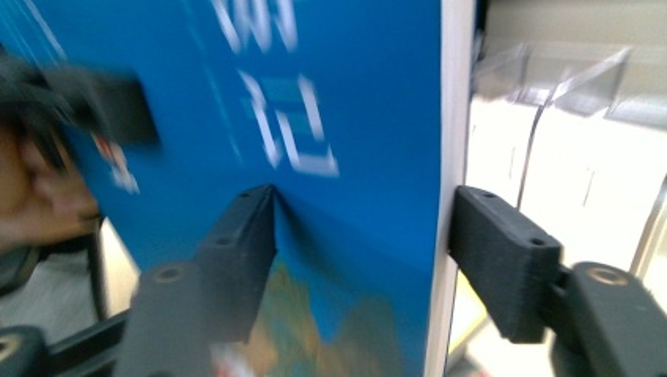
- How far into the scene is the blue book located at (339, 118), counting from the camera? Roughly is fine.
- 3 inches from the camera.
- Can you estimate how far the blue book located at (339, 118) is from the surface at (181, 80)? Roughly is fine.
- Somewhere around 2 inches.
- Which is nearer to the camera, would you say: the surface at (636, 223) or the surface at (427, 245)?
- The surface at (427, 245).
